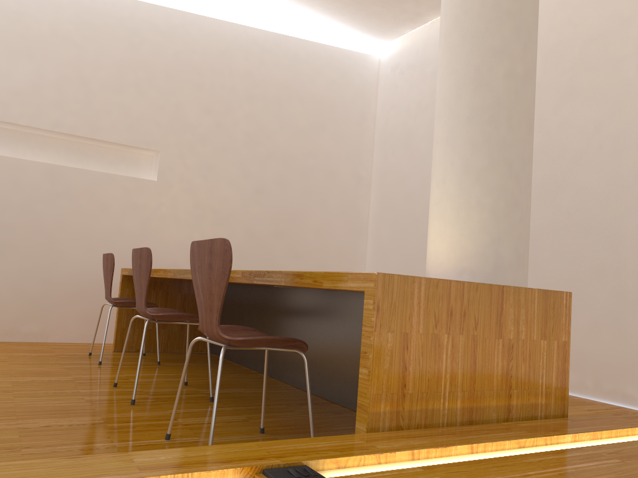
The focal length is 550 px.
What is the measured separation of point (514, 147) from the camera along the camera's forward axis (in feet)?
7.41

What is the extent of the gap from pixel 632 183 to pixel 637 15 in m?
1.09

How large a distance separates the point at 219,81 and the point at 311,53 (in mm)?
1072

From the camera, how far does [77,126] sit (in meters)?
4.42

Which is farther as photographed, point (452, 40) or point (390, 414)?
point (452, 40)

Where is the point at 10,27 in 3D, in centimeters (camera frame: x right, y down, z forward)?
(-235, -161, 421)

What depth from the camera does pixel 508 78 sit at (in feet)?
7.45

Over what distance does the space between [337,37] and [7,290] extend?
3960 mm

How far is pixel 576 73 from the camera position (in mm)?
3859

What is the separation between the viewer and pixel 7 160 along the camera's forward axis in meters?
4.17

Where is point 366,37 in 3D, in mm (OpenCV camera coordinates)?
(494, -2116, 5801)

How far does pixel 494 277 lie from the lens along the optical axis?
219 cm

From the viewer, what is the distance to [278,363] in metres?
3.33

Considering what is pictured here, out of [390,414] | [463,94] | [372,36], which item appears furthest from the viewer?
[372,36]

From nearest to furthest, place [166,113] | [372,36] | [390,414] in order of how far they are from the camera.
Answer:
[390,414] < [166,113] < [372,36]

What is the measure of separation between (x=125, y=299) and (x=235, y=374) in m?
1.02

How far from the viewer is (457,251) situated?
2.24m

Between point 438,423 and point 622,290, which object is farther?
point 622,290

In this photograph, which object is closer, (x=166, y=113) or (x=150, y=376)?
(x=150, y=376)

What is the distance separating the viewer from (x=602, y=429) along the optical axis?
1.53 metres

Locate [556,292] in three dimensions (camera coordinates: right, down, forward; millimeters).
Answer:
(729, 163, 1696)

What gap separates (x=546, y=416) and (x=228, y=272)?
1.04 meters

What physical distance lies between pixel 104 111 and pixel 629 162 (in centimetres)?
390
